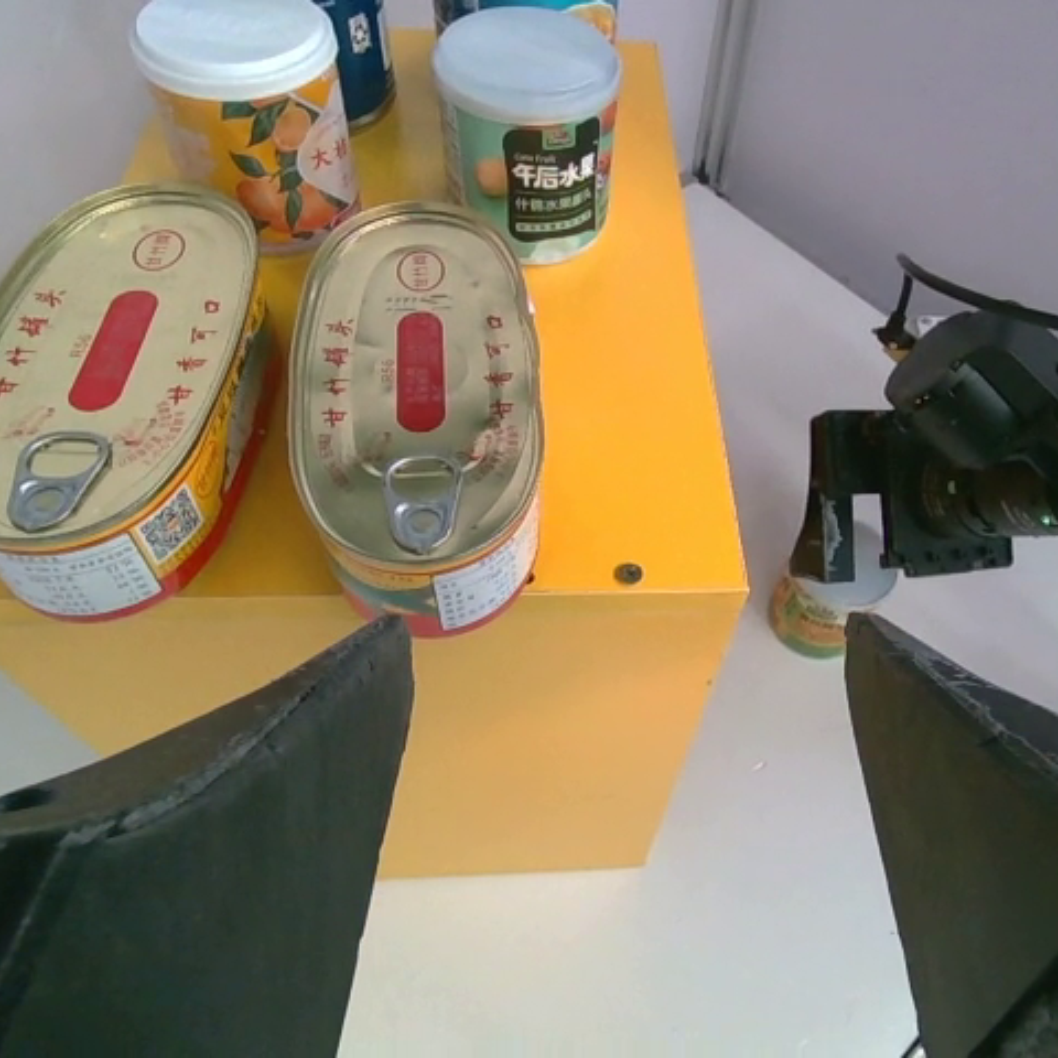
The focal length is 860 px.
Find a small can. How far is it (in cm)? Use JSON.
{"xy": [243, 71], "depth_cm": 28.0}
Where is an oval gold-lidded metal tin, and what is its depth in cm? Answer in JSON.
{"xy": [91, 435], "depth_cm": 22.8}
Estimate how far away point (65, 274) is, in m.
0.26
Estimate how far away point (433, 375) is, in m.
0.26
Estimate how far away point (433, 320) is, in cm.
26.7
